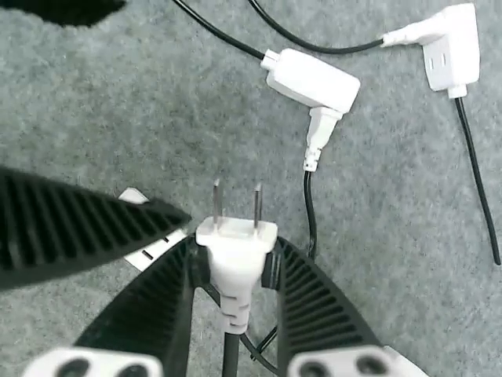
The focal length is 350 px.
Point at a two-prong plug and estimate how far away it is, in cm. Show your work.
Location: (236, 239)
Endpoints: (198, 243), (263, 265)
Size in pixels = √((263 - 198)² + (265 - 243)²) = 69 px
Real size ≈ 2.4 cm
Distance = focal length × real size / size in pixels = 350 × 2.4 / 69 = 12.2 cm
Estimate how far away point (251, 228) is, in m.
0.125
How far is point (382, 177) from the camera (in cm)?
24.1
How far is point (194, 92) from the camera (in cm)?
21.0
